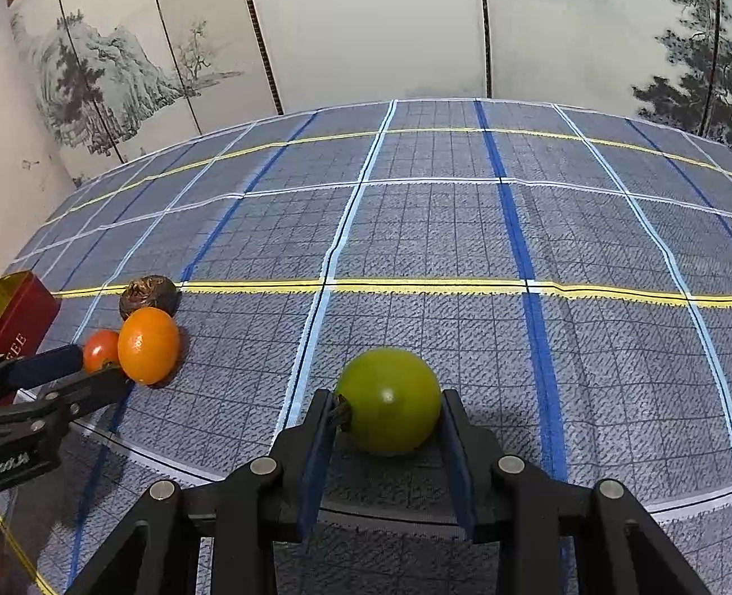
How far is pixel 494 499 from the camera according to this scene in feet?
0.21

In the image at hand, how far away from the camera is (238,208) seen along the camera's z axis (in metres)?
0.26

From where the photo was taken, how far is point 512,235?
0.606 feet

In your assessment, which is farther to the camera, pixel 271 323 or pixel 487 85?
pixel 487 85

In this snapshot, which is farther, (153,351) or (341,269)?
(341,269)

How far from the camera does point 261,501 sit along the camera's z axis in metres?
0.07

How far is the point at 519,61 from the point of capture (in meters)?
0.54

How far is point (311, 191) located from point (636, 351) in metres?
0.24

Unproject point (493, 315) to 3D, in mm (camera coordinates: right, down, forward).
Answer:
(58, 8, 150)

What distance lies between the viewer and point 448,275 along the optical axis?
0.562 ft

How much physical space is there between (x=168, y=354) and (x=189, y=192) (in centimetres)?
23.5

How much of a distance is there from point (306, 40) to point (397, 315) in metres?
0.75

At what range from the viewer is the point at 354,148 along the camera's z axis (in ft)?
0.99

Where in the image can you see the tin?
(10, 323)

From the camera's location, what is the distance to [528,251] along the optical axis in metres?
0.17

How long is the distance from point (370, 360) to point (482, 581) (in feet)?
0.28

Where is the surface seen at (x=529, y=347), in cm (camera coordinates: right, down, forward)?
(7.0, 2.1, 13.5)

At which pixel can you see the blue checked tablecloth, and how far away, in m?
[443,243], 0.188 m

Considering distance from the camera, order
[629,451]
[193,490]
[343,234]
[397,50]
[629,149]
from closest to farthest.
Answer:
[193,490] → [629,451] → [343,234] → [629,149] → [397,50]

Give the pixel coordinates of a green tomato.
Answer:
[389,400]
